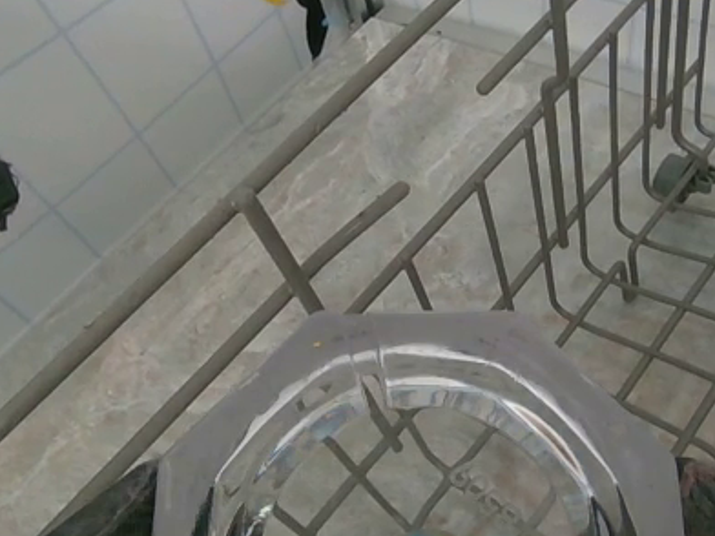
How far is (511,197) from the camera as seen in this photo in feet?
1.480

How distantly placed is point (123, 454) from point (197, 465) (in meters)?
0.094

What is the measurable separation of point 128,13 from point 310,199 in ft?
0.626

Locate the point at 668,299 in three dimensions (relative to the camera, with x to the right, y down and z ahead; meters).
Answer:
(0.163, 0.017, 0.365)

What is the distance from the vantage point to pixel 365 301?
0.769 ft

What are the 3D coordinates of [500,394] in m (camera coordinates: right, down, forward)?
(0.021, 0.018, 0.102)

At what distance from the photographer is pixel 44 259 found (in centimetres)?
55.5

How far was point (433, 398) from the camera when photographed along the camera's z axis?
10.7 centimetres

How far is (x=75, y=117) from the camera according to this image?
52.3 centimetres

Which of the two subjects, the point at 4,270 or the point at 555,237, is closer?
the point at 555,237

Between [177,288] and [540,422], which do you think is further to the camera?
[177,288]

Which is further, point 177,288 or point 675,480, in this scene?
point 177,288

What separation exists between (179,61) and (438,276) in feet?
0.939

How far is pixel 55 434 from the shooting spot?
444 mm

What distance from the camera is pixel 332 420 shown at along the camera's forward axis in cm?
10.3

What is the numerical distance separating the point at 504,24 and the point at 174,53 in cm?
26.6

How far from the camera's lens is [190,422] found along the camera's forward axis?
16.58 inches
